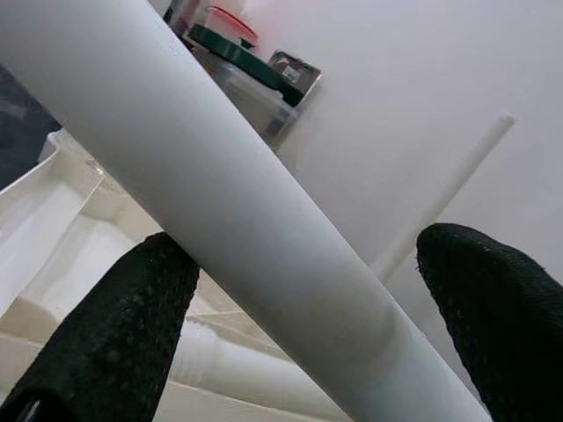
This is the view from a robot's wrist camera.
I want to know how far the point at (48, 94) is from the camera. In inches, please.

Roughly 2.8 inches.

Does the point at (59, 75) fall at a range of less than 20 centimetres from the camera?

yes

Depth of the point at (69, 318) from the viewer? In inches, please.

The camera is 2.4 inches from the point at (69, 318).

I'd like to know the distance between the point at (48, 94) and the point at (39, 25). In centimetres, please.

Roughly 1.2 centimetres in a straight line.

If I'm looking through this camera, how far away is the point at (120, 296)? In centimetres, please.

I'd say 6.4 centimetres.

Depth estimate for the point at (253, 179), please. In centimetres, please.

8.0 centimetres.

